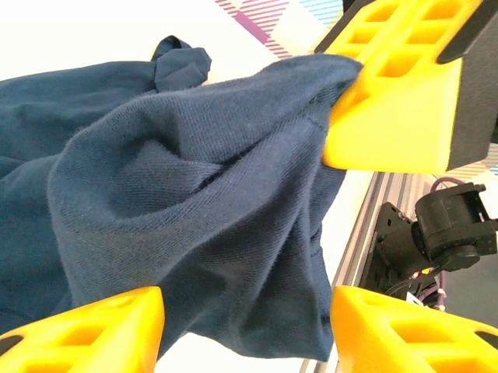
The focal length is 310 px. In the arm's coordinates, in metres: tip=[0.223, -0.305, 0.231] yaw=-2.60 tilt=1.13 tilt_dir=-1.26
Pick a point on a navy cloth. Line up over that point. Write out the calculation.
Navy cloth: at (196, 192)
Spot straight below the gripper: (131, 367)
Error right in the picture ≈ -0.025 m, ignoring height (the point only appears right of the landing spot because of the viewpoint)
Error up in the picture ≈ 0.020 m
Picture right, in the arm's axes = (cos(yaw), sin(yaw)) = (cos(-2.60), sin(-2.60)) = (-0.857, -0.516)
Picture up, in the arm's axes = (-sin(yaw), cos(yaw)) = (0.516, -0.857)
Move = error right · picture right + error up · picture up = -0.025 · (-0.857, -0.516) + 0.020 · (0.516, -0.857) = (0.032, -0.004) m
New position = tip + move = (0.223, -0.305) + (0.032, -0.004) = (0.255, -0.309) m
Distance to move = √(0.032² + (-0.004)²) = 0.032 m
Lined up to begin with (within 0.02 m)? 0.032 ≥ 0.02, so no
